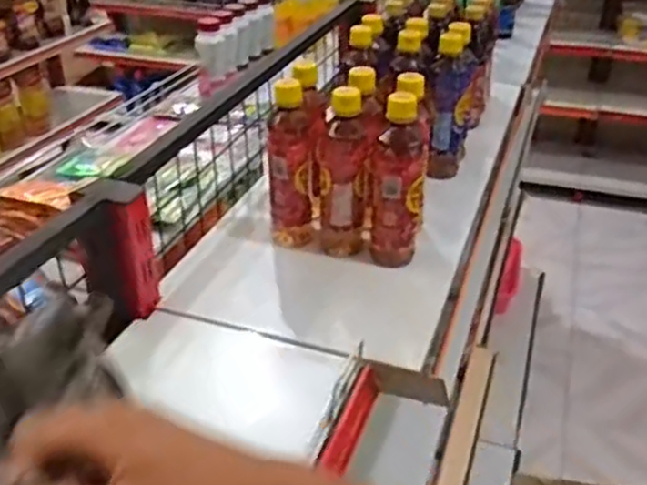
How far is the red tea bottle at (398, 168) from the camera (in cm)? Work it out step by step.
Edge pixels: (400, 90), (397, 267)
Actual size ≈ 19.7 cm
Size in the image = √((400 - 397)² + (267 - 90)²) = 177 px
Focal length ≈ 720 px
Distance = focal length × actual size / size in the image = 720 × 19.7 / 177 = 80.1 cm
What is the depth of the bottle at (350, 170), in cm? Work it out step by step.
Edge pixels: (354, 86), (331, 255)
Actual size ≈ 19.7 cm
Size in the image = √((354 - 331)² + (255 - 86)²) = 171 px
Distance = focal length × actual size / size in the image = 720 × 19.7 / 171 = 82.9 cm
